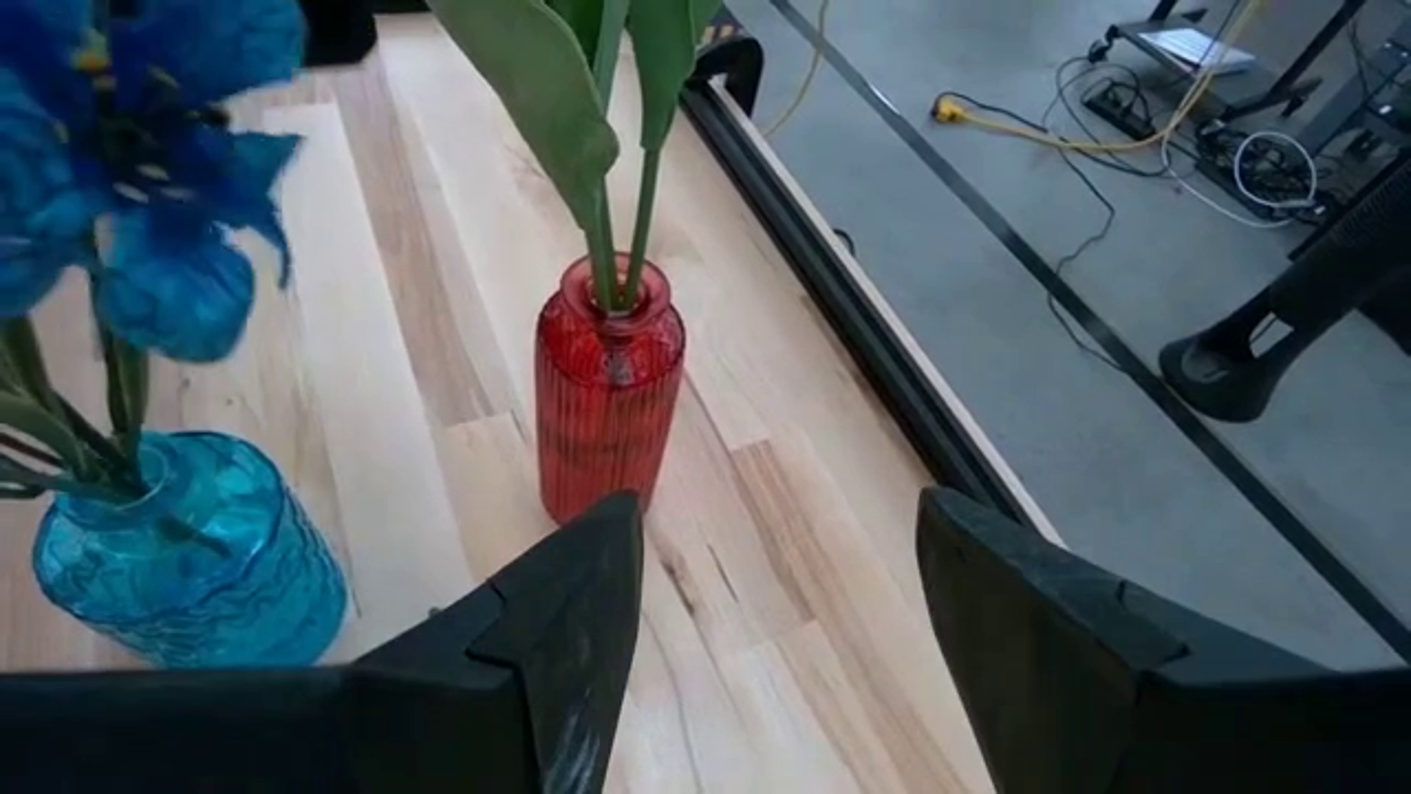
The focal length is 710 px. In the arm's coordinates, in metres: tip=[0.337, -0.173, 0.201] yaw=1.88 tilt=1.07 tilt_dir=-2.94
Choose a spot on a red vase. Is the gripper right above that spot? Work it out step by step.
Red vase: at (611, 420)
Where the gripper would land: below the picture
Gap right in the picture: about -0.028 m
Gap up in the picture: about 0.098 m
Picture right, in the arm's axes = (cos(yaw), sin(yaw)) = (cos(1.88), sin(1.88)) = (-0.304, 0.953)
Picture up, in the arm's axes = (-sin(yaw), cos(yaw)) = (-0.953, -0.304)
Move = gap right * picture right + gap up * picture up = -0.028 * (-0.304, 0.953) + 0.098 * (-0.953, -0.304) = (-0.085, -0.056) m
New position = tip + move = (0.337, -0.173) + (-0.085, -0.056) = (0.252, -0.229) m
Length of the move = sqrt((-0.085)^2 + (-0.056)^2) = 0.102 m
Lined up (within 0.02 m)? 0.102 >= 0.02, so no
